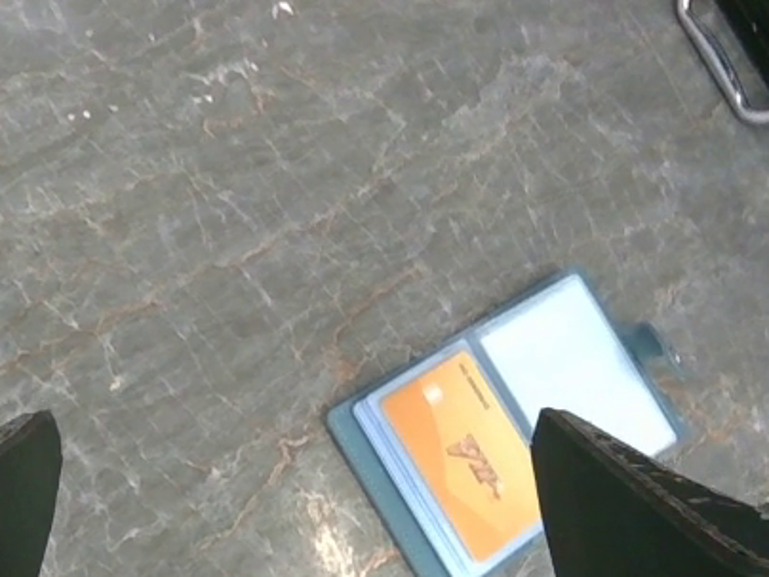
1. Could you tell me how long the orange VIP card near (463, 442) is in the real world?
8.6 centimetres
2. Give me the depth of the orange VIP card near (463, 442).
38.5 centimetres
